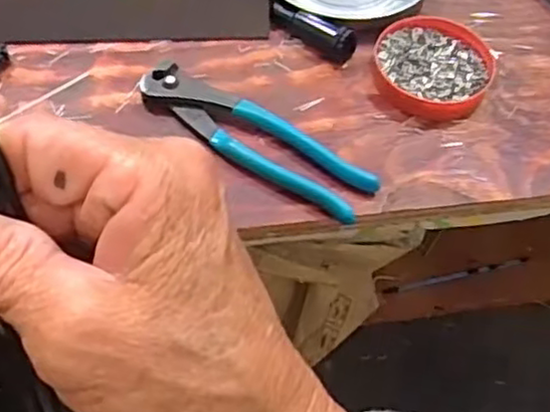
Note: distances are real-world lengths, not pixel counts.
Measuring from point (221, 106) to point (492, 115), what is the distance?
0.18m

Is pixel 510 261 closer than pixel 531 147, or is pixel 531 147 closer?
pixel 531 147

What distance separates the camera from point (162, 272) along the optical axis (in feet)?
0.59

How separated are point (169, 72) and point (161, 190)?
293mm

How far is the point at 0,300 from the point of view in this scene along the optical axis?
183 millimetres

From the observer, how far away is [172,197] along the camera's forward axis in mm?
183

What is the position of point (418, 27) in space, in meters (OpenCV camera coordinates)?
(0.102, -0.127, 0.494)

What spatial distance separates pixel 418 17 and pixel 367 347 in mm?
745

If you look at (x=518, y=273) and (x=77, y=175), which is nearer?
(x=77, y=175)

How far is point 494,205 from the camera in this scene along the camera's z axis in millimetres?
436

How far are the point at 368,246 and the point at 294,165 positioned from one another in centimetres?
43.1

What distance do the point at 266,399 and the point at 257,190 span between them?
9.90 inches

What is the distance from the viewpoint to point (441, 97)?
46.0 centimetres

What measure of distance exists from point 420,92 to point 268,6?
12.5 cm

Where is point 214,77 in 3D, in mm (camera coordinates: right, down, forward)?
(-41, -87, 475)

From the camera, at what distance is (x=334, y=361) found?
113.0 cm

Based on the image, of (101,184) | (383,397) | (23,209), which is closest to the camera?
(101,184)

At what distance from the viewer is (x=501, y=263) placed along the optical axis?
3.938 ft

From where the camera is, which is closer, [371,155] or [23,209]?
[23,209]

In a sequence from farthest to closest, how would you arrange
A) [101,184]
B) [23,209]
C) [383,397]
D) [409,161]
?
[383,397], [409,161], [23,209], [101,184]

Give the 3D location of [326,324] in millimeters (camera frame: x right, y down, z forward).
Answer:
(78, 181, 1078)

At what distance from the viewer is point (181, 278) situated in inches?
7.11

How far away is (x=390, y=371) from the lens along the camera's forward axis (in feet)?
3.69
